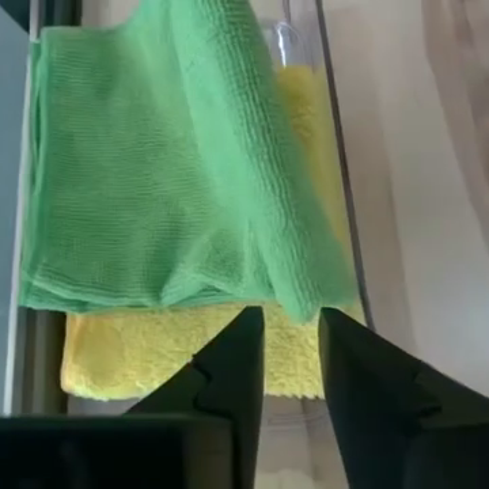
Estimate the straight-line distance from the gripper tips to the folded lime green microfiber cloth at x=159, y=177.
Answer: Around 5.4 in, I'd say.
